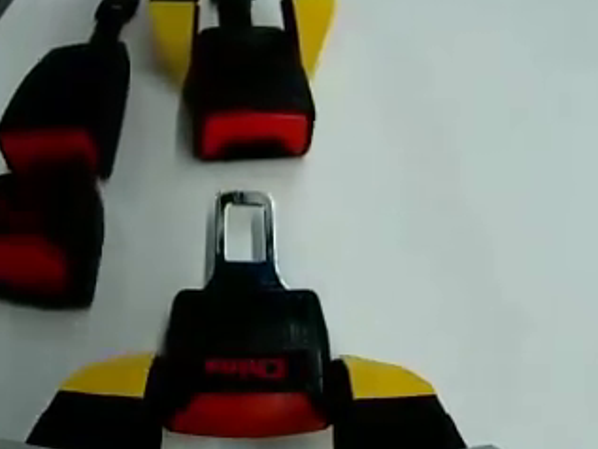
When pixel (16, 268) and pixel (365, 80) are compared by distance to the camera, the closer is pixel (16, 268).
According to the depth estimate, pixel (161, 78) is 0.197 m from the camera.
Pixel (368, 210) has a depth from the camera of 0.176 m.
